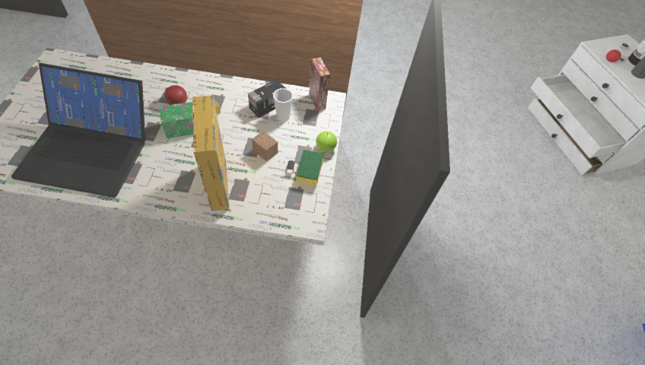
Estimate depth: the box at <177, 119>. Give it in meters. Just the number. 1.29
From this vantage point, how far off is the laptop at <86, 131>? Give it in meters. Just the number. 1.32
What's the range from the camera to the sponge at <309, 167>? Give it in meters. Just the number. 1.27
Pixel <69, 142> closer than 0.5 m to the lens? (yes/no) No.
